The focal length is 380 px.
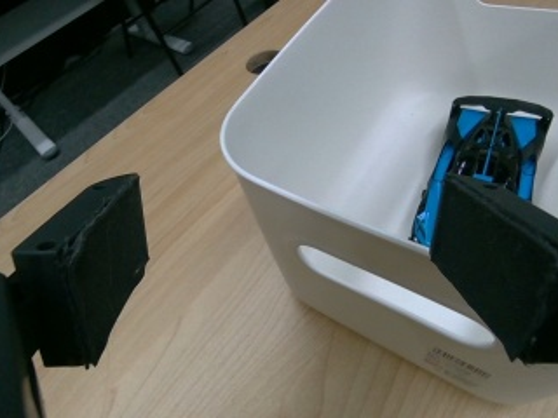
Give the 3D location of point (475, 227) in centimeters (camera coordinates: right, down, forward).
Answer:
(4.4, 0.4, 8.6)

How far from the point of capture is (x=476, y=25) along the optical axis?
30.9 cm

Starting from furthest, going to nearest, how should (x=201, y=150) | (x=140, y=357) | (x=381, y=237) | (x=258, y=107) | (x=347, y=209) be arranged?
(x=201, y=150)
(x=347, y=209)
(x=140, y=357)
(x=258, y=107)
(x=381, y=237)

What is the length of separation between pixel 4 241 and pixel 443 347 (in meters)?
0.393

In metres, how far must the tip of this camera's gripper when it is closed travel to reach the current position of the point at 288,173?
0.132

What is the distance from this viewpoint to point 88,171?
0.399 m

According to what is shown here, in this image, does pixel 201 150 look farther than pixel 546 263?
Yes

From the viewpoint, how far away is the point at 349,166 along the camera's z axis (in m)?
0.316

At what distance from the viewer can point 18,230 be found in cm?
36.6

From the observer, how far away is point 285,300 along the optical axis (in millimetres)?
274

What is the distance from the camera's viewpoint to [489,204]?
3.26 inches

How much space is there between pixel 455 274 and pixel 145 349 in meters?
0.240

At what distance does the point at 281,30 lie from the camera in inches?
19.35

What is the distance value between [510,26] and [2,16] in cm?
186.0

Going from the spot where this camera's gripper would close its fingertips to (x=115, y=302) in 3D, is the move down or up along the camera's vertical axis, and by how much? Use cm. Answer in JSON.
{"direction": "down", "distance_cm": 2.5}

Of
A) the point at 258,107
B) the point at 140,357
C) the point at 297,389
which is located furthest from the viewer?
the point at 140,357

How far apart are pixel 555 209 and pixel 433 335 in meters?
0.173

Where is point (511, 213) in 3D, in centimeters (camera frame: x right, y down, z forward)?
(4.7, 0.1, 7.7)

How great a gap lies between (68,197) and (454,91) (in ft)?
1.274

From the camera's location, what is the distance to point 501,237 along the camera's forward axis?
0.259ft

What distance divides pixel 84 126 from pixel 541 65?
5.270 ft

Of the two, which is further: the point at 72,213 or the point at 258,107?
the point at 258,107

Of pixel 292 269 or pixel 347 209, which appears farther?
pixel 347 209

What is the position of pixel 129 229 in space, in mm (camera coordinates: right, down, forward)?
(-35, 5, 89)

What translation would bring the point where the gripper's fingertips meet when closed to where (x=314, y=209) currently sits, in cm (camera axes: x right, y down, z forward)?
(1.1, 0.5, 2.7)

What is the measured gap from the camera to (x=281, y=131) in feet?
0.707

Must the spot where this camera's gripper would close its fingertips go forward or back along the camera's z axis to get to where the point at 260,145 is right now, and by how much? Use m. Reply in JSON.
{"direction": "forward", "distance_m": 0.092}
